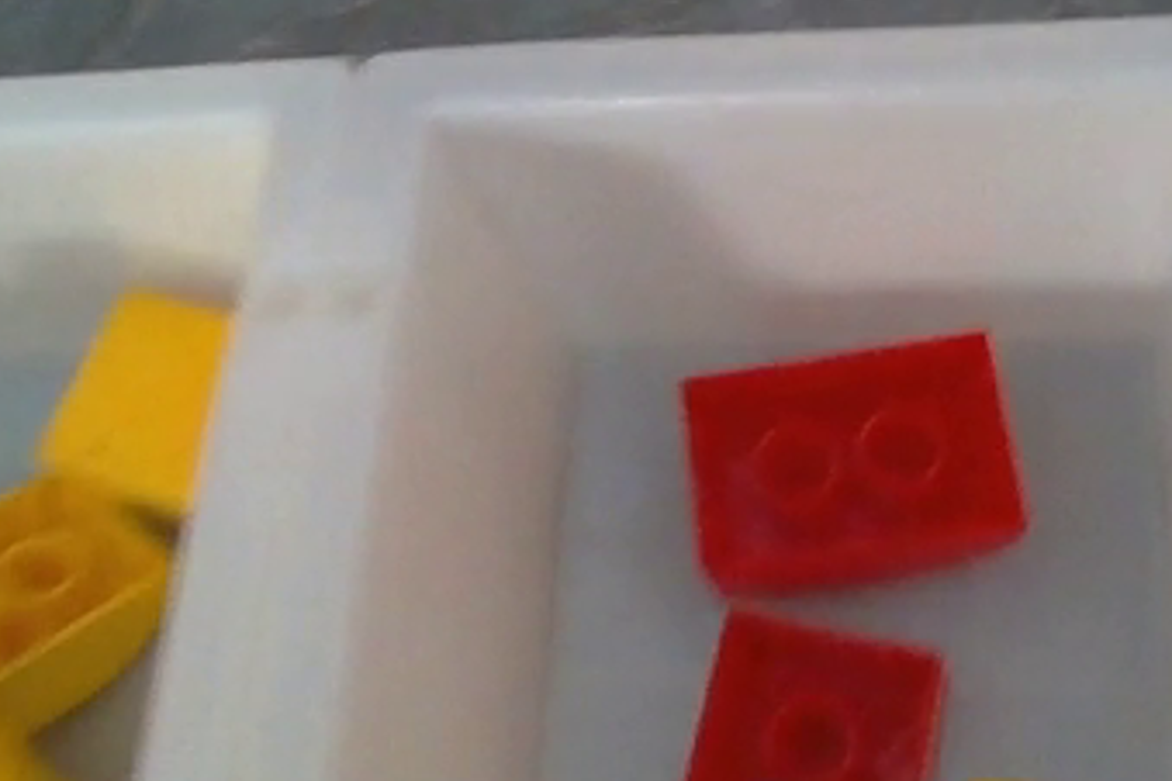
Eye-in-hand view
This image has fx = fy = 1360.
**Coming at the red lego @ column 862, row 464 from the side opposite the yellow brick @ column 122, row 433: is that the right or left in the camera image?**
right

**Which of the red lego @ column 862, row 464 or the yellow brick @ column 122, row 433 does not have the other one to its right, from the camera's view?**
the red lego

